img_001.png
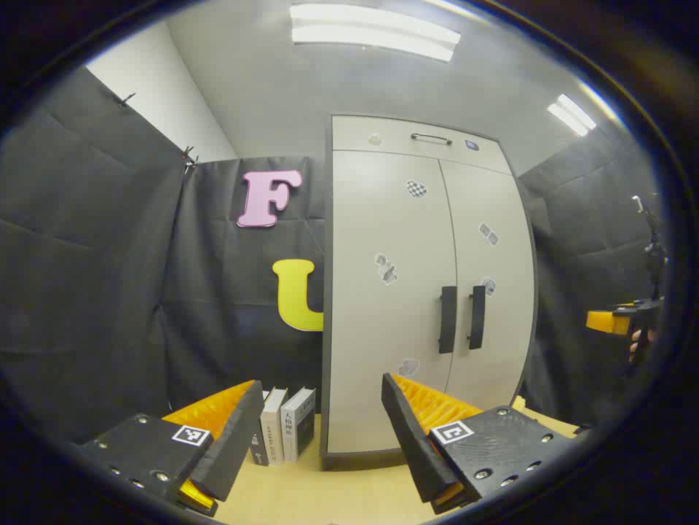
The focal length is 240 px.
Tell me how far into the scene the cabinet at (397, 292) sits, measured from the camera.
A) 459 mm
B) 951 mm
A
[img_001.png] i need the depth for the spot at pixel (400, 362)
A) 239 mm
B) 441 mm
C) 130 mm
B
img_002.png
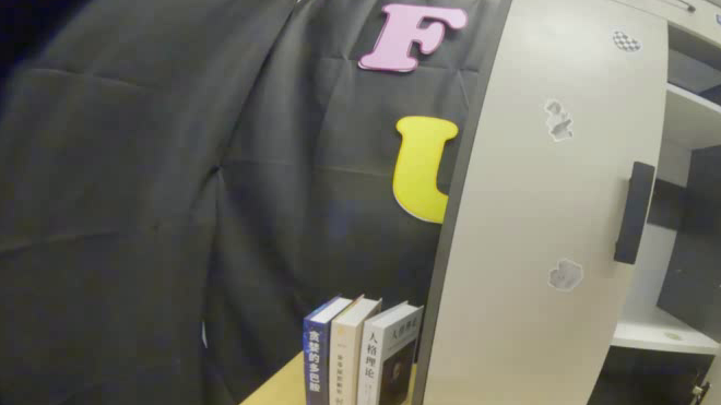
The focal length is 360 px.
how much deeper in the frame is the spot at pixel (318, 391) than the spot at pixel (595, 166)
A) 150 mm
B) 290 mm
A
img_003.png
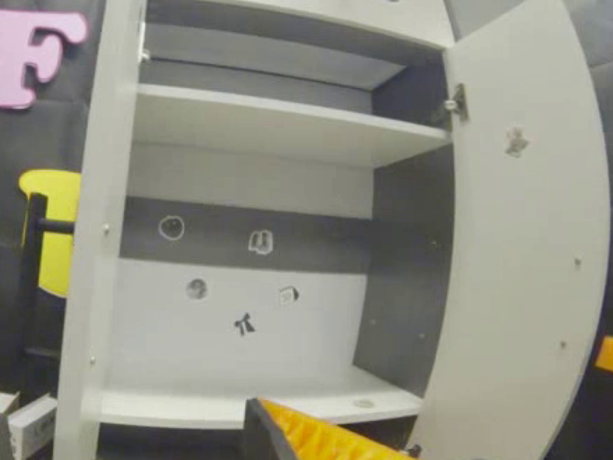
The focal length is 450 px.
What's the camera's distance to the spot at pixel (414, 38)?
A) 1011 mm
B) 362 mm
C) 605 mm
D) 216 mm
B
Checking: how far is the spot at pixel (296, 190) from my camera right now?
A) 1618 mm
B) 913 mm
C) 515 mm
C
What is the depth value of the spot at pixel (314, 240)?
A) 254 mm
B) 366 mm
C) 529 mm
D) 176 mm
C
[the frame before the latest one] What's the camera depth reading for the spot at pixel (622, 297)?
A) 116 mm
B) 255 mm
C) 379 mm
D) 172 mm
C
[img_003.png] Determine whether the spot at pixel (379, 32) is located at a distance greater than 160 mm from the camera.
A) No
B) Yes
B
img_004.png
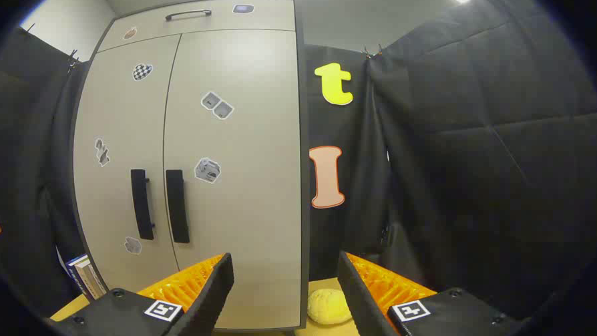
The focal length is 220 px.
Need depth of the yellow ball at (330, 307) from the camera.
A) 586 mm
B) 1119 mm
A
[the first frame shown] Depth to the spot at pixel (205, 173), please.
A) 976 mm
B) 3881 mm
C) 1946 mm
A
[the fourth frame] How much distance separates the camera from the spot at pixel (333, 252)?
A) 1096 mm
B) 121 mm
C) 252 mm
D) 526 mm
A
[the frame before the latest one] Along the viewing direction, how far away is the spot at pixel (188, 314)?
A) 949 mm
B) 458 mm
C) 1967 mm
B
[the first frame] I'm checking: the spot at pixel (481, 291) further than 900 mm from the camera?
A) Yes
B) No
B
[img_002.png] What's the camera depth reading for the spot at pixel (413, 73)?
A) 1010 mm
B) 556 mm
A
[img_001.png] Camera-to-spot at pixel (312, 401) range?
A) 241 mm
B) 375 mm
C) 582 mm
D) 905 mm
C
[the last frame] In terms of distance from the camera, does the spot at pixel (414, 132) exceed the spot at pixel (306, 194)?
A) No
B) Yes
B
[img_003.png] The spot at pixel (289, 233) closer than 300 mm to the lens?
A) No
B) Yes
A
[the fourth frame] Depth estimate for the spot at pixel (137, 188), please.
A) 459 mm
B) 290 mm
B
